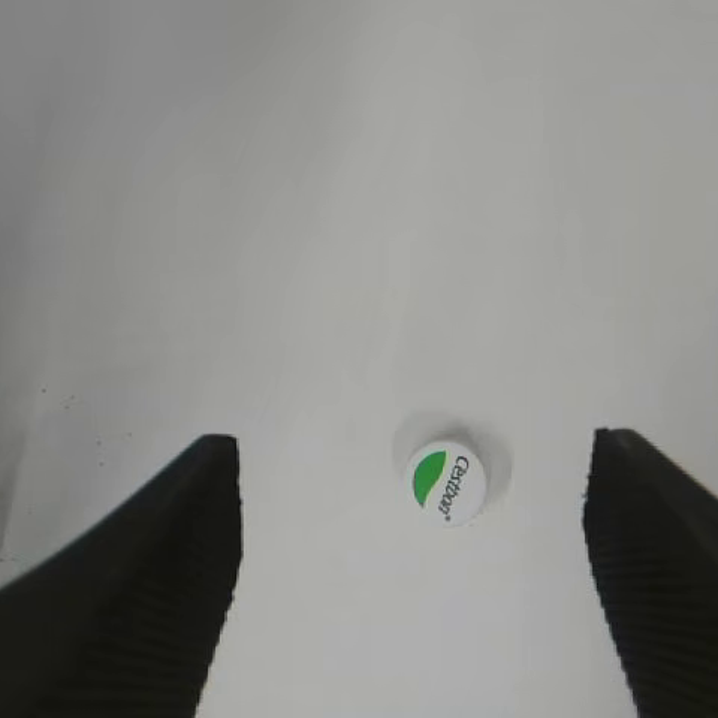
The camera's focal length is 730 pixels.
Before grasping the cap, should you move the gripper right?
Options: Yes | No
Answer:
Yes
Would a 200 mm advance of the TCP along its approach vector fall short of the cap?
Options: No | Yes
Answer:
No
